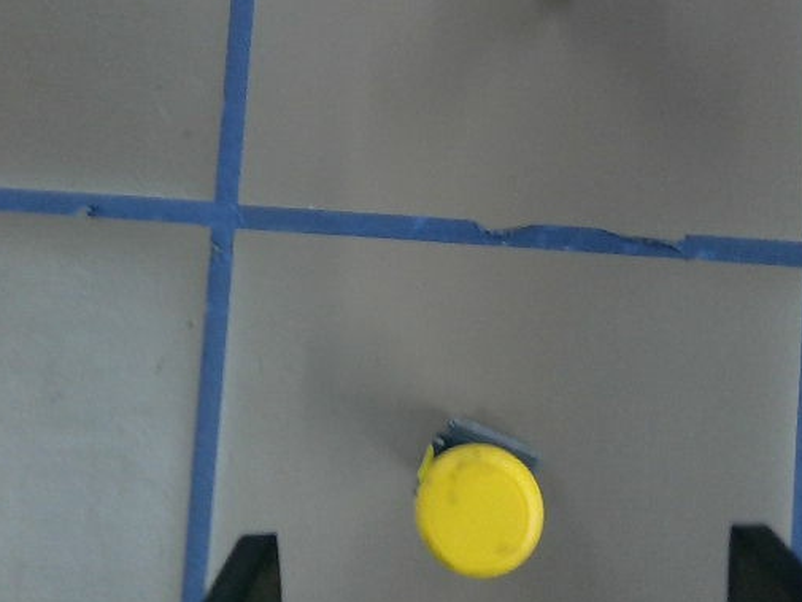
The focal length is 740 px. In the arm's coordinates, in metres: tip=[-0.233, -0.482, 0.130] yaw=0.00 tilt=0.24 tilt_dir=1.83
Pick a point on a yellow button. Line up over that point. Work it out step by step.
Yellow button: pixel (478, 494)
Going straight down, the gripper lands at: (498, 497)
Offset right in the image ≈ -0.006 m
Offset up in the image ≈ 0.001 m
Image right, in the arm's axes = (cos(yaw), sin(yaw)) = (cos(0.00), sin(0.00)) = (1.000, 0.000)
Image up, in the arm's axes = (-sin(yaw), cos(yaw)) = (0.000, 1.000)
Move = offset right × image right + offset up × image up = -0.006 × (1.000, 0.000) + 0.001 × (0.000, 1.000) = (-0.006, 0.001) m
Goal = tip + move = (-0.233, -0.482) + (-0.006, 0.001) = (-0.239, -0.481) m
Distance to move = √((-0.006)² + 0.001²) = 0.006 m
Lined up already (within 0.02 m)? 0.006 < 0.02, so yes
